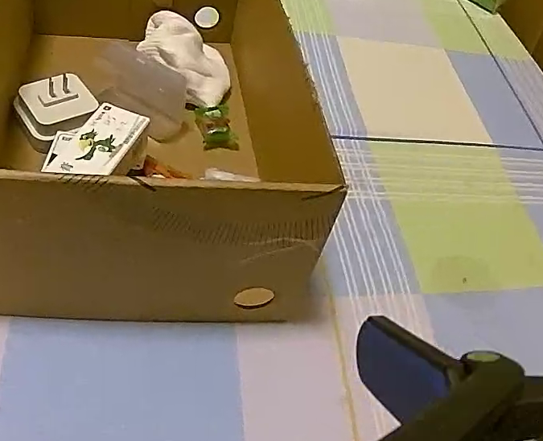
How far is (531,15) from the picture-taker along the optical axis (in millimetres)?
1030

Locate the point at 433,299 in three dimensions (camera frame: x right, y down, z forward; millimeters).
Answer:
(125, 61, 446)

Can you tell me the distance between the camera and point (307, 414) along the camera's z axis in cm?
36.3

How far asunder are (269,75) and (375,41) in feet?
0.890

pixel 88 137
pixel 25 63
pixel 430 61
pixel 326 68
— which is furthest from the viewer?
pixel 430 61

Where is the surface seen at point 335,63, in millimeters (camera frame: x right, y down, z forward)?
(71, -167, 631)

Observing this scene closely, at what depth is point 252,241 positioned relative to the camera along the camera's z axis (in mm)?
329

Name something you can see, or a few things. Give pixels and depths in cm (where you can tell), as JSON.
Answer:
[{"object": "white plug", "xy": [51, 107], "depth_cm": 45.2}, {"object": "smooth plaid cloth", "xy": [461, 83], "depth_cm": 66.0}, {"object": "open corrugated cardboard box", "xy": [139, 179]}, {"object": "crumpled sock", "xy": [187, 51], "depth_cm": 51.0}]

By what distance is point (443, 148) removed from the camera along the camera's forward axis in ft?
1.884

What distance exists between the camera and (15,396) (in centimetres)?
32.3

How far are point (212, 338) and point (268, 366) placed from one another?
0.040m

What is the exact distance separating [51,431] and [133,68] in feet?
0.958

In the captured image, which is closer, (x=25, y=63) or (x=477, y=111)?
(x=25, y=63)

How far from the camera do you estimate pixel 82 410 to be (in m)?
0.329

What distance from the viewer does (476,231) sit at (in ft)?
1.665

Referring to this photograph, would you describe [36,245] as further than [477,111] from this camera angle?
No

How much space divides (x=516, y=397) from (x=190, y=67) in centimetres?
46.0

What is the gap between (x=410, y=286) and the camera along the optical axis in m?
0.452
